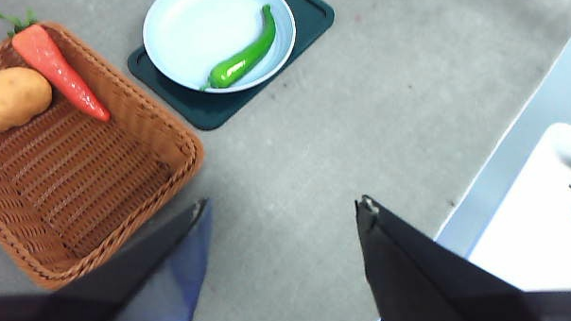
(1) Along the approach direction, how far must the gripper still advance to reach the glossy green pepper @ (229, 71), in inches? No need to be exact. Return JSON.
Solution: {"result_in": 16}
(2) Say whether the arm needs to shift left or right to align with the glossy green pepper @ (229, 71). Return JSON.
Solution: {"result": "left"}
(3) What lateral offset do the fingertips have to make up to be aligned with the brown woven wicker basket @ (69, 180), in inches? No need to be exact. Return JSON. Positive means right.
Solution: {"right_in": -9}
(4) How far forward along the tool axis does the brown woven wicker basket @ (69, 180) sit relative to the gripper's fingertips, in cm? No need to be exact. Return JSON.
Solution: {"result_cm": 31}
